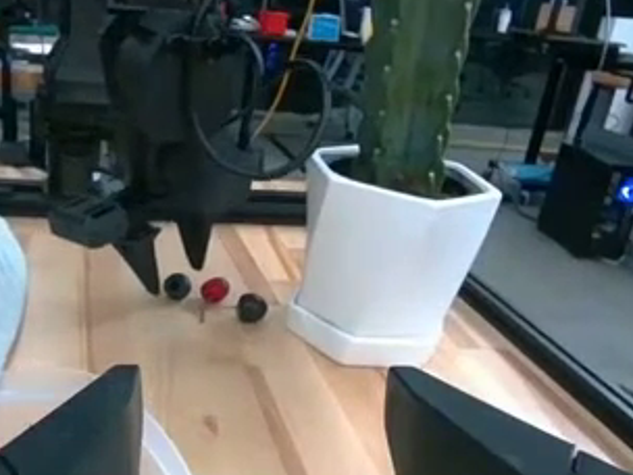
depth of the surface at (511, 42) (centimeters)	430.8
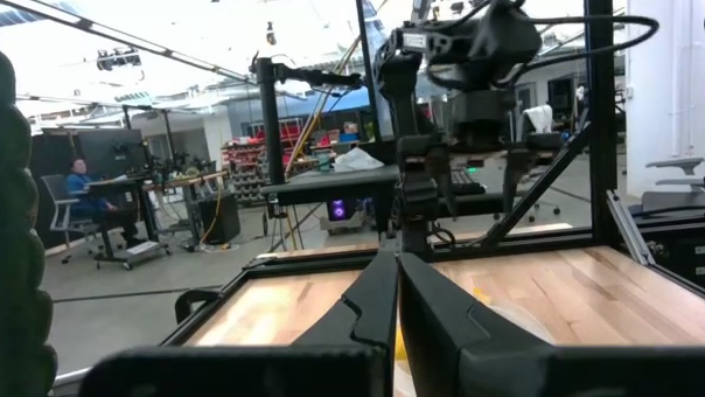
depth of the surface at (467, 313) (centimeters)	6.7
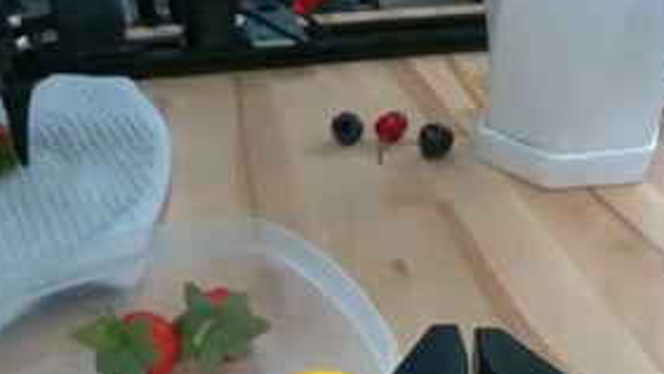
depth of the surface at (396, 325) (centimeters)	35.7
